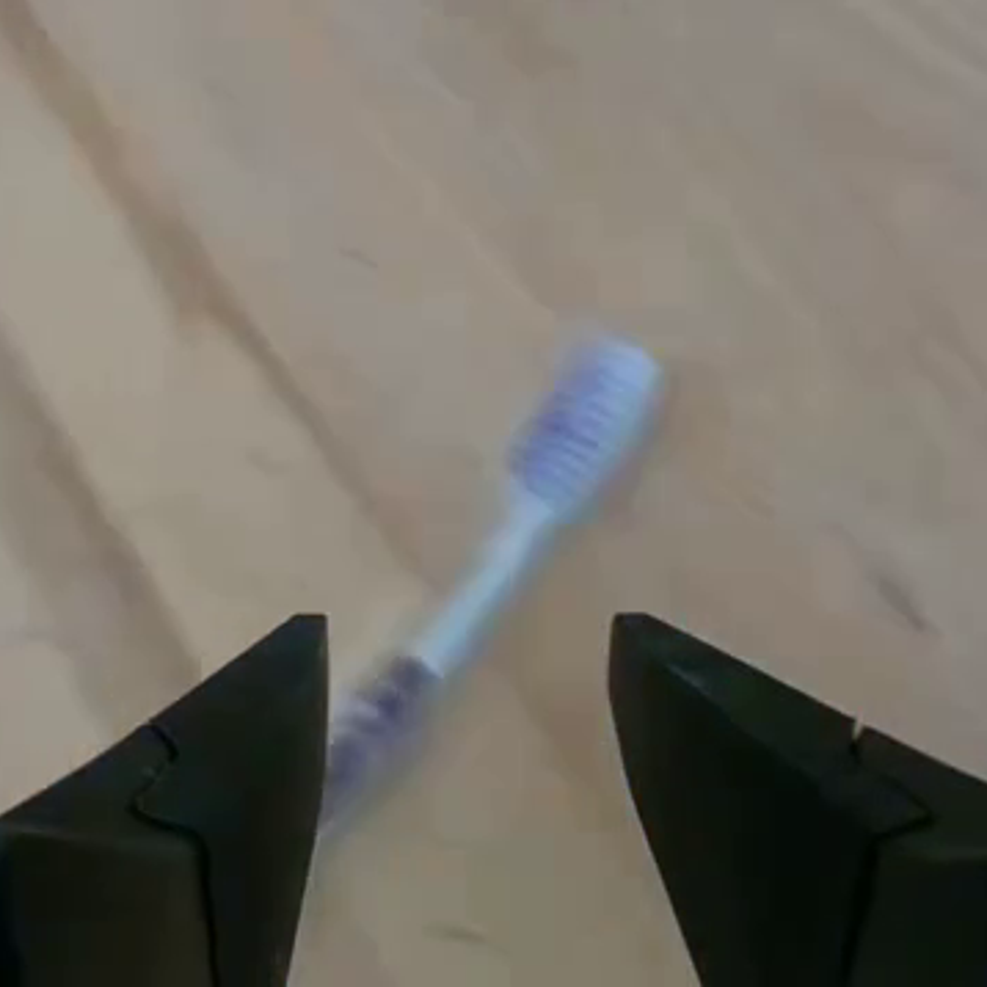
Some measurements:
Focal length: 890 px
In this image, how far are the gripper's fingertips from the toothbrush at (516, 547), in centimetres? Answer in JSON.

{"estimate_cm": 5.9}

